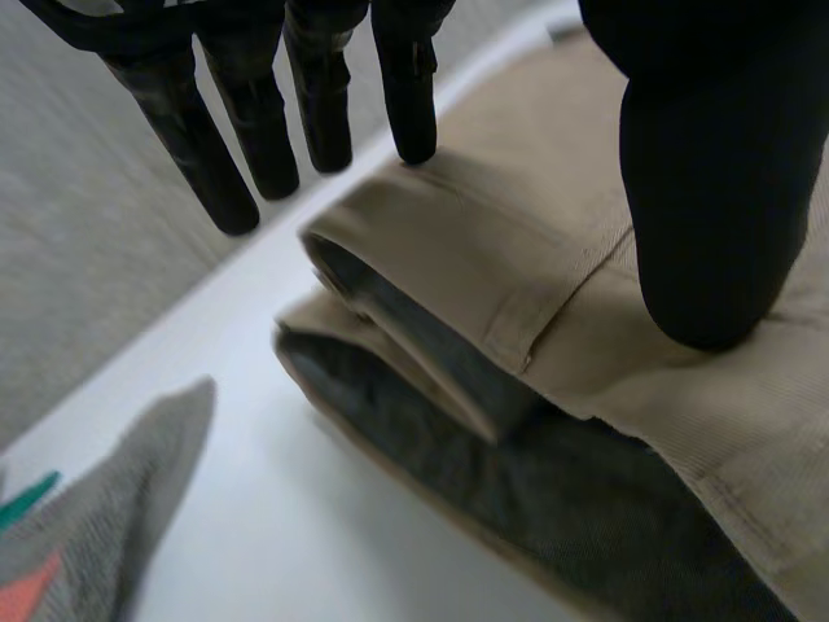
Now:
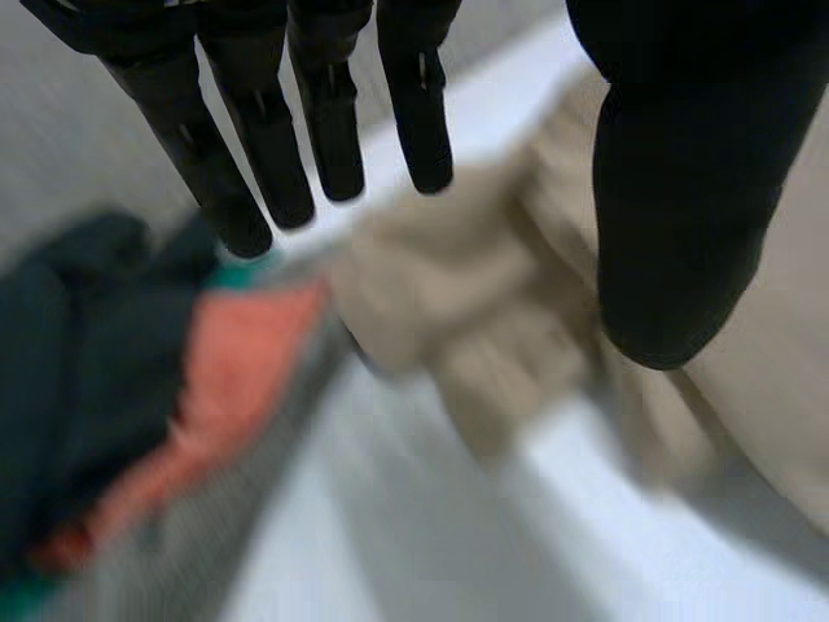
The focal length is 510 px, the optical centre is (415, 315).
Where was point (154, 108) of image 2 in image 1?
on the gripper
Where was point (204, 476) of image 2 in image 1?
out of view
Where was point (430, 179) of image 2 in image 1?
moved
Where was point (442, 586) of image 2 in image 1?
out of view
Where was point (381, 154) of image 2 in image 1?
[199, 316]
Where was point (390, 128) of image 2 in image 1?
[212, 280]
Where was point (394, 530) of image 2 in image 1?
out of view
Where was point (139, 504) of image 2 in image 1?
out of view
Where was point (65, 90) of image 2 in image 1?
out of view
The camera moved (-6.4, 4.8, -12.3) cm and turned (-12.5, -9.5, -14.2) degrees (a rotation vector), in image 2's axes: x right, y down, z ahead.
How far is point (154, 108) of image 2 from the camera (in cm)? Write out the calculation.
Same point in image 1: it moves with the camera, so can't triangulate
Depth ≈ 10.0 cm
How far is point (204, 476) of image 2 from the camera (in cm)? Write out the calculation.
Same point in image 1: out of view, so can't triangulate
Depth ≈ 27.5 cm
